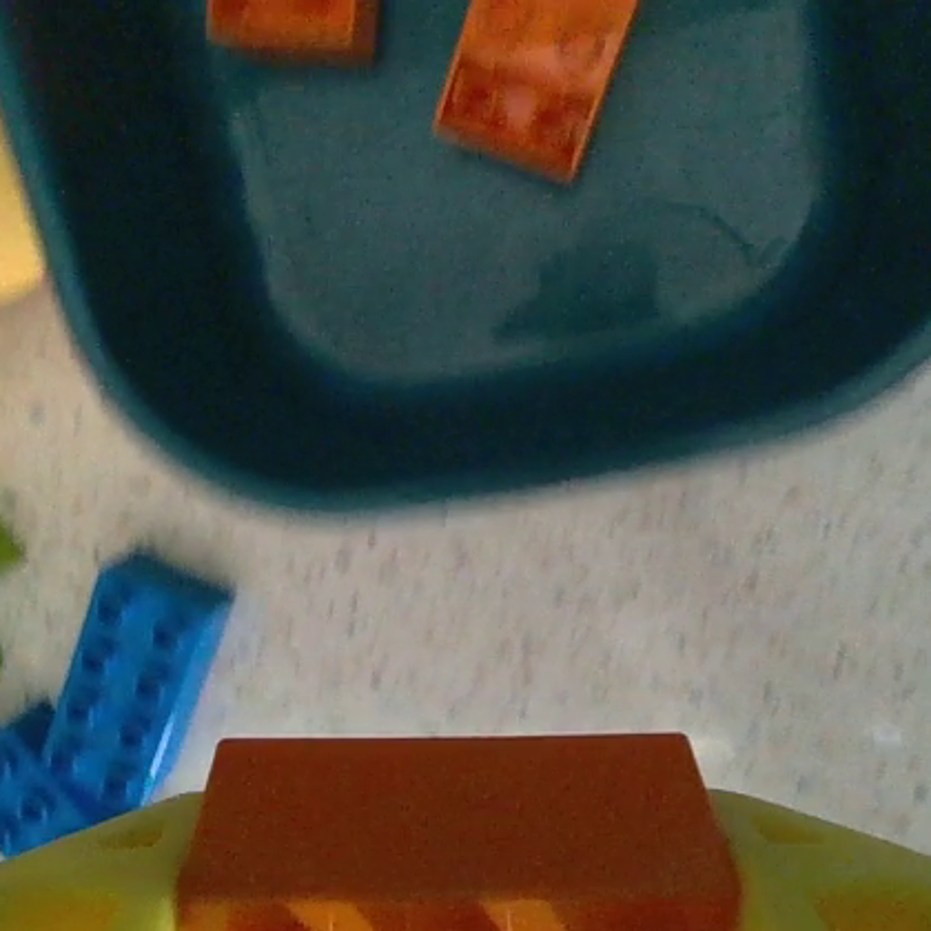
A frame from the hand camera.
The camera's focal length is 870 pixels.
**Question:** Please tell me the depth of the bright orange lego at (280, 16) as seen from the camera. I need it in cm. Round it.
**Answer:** 19 centimetres.

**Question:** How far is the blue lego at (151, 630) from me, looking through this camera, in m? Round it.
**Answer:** 0.22 metres.

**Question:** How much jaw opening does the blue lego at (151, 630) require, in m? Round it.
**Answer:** 0.03 metres.

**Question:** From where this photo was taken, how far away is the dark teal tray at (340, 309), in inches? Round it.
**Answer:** 8 inches.

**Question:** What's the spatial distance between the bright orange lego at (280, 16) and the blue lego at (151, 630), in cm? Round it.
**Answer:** 15 centimetres.

